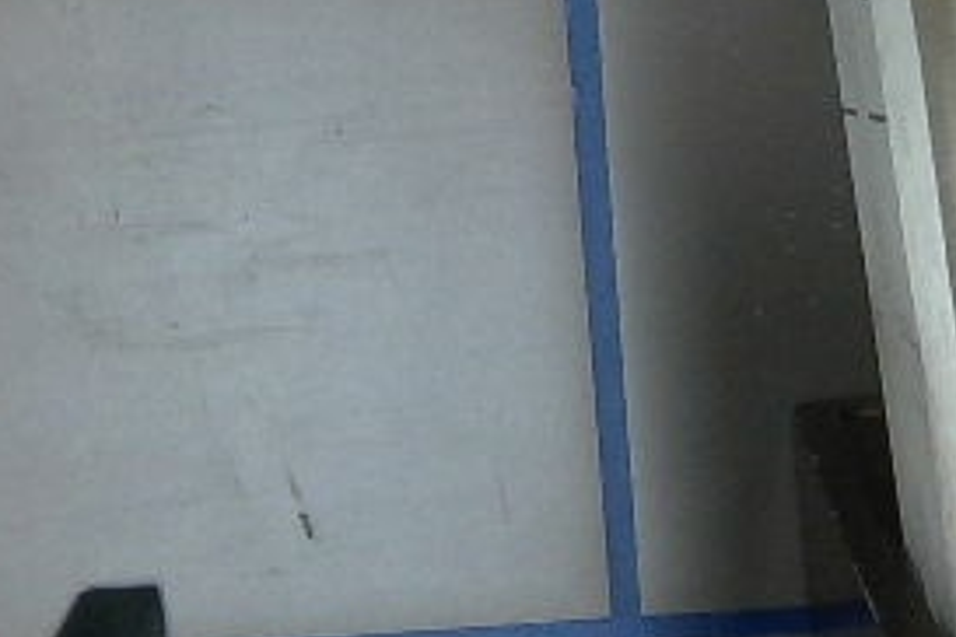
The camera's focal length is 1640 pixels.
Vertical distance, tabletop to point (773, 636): 0.000 meters
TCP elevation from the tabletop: 0.352 meters
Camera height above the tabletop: 0.502 meters
